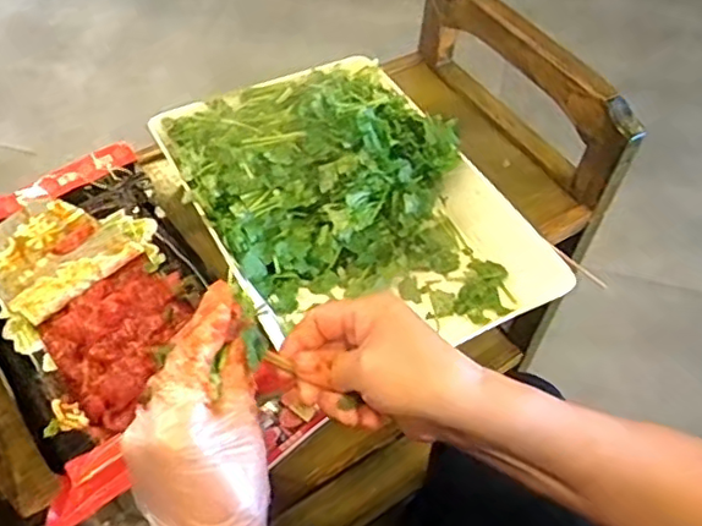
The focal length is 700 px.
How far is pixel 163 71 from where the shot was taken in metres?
1.528

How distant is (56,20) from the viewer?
1627mm

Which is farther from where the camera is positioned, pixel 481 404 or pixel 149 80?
pixel 149 80

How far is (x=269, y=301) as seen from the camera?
1.864 feet

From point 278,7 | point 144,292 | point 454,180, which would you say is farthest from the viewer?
point 278,7

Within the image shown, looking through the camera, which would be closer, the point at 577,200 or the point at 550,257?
the point at 550,257

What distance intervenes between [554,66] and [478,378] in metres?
0.350

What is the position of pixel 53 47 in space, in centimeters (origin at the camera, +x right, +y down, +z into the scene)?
(-68.2, -49.5, 158.6)

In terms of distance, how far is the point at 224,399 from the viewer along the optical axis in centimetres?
36.2

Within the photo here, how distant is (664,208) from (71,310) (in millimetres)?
1195

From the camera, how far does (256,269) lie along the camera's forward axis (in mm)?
562

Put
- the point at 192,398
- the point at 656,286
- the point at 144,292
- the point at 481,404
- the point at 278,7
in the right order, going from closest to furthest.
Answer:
the point at 192,398 → the point at 481,404 → the point at 144,292 → the point at 656,286 → the point at 278,7

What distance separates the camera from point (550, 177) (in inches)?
26.61

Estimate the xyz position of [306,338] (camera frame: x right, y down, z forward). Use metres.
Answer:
(-0.025, 0.042, 0.403)

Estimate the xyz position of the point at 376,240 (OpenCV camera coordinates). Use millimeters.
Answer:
(21, -20, 591)

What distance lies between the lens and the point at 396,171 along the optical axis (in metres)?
0.601

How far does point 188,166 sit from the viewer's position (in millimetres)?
587

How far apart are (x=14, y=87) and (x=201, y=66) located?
41.3 cm

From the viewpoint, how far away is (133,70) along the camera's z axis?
5.044 feet

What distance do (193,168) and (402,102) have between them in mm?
195

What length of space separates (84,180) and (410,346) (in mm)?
382

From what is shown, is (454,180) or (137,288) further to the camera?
(454,180)

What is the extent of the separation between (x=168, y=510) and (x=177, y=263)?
0.838ft
